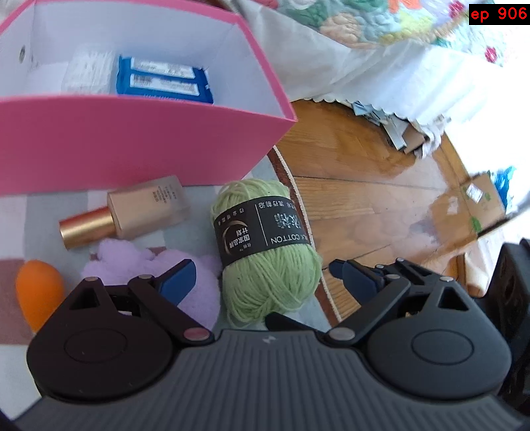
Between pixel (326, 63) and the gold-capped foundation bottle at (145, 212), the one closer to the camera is the gold-capped foundation bottle at (145, 212).
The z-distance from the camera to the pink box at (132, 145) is 15.5 cm.
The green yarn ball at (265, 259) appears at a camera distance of 17.5 cm.
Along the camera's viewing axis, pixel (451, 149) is 165.0 cm out.
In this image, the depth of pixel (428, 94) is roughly 45.0 cm.
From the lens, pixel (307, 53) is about 32.8 cm away.
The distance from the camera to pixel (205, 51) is 30.1 cm.
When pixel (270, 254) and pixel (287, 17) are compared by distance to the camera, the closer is pixel (270, 254).
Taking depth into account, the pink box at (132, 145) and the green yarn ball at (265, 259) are 12.7 cm apart.
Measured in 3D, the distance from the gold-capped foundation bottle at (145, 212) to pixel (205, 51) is 25.8 cm.
